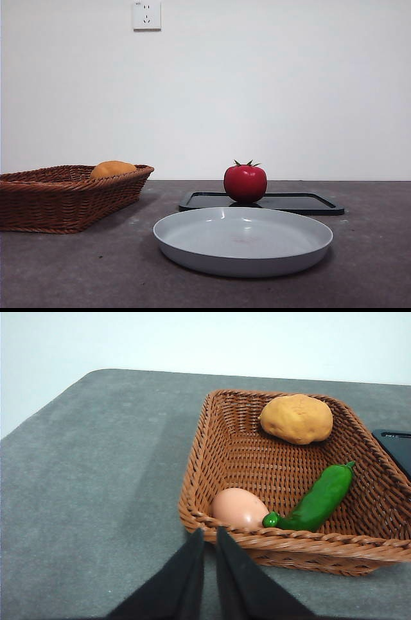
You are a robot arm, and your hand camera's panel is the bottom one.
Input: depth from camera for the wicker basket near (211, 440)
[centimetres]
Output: It's about 33.1 cm away.
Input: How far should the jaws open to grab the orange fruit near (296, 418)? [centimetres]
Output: About 6.5 cm, judging by the image.
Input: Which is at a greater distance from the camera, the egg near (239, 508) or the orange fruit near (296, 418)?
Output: the orange fruit
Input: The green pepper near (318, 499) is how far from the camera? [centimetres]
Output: Approximately 26.9 cm.
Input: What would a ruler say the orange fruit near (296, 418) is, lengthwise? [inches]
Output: I'd guess 3.7 in.
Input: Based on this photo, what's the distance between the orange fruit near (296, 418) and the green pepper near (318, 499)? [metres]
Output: approx 0.136 m
